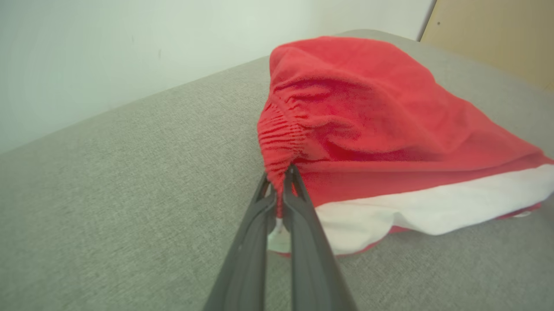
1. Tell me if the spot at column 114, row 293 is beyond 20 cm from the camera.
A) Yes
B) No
B)
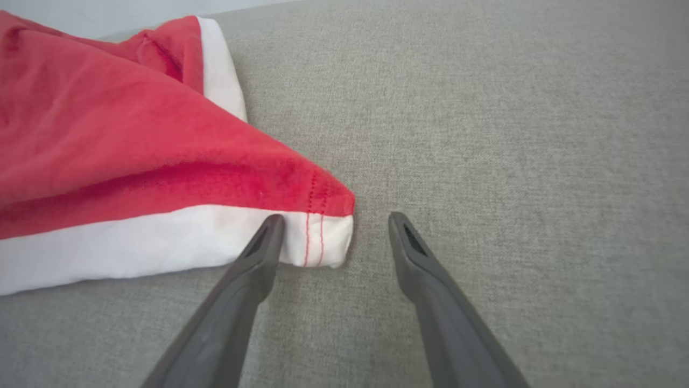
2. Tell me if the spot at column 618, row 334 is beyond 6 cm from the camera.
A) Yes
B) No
A)
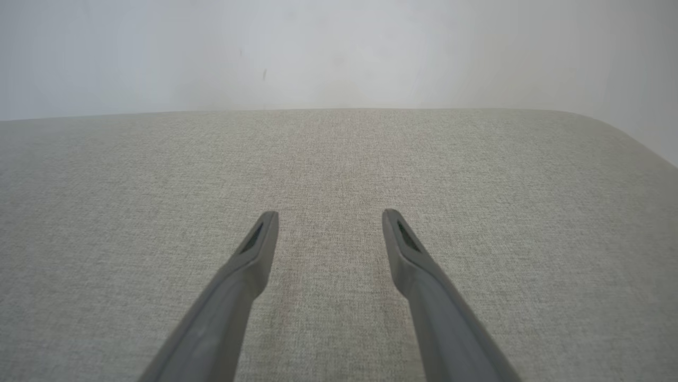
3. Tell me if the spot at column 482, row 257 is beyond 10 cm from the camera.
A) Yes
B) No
A)
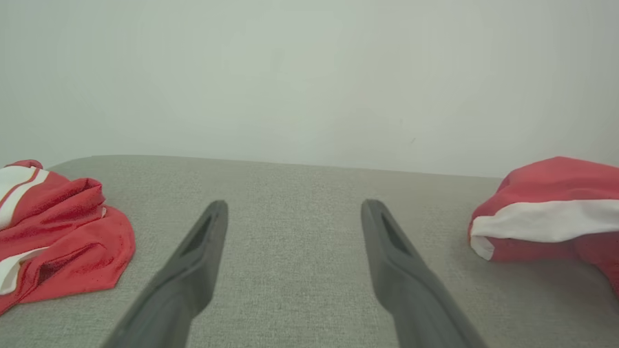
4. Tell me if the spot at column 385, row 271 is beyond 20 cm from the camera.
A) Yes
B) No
B)
